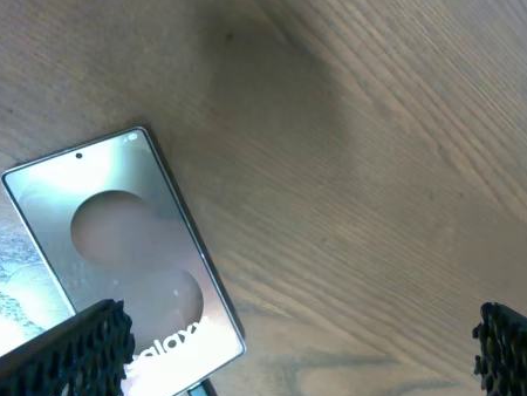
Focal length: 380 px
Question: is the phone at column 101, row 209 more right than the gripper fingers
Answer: No

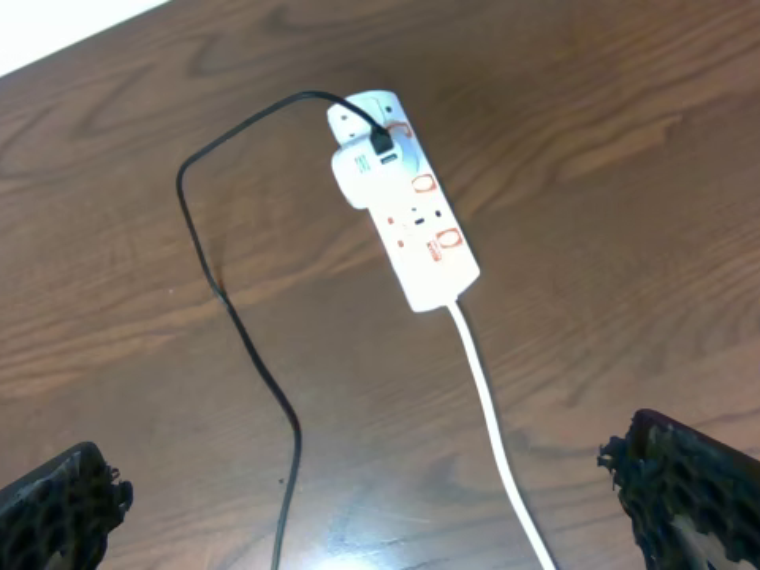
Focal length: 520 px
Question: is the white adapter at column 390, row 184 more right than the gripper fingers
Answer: Yes

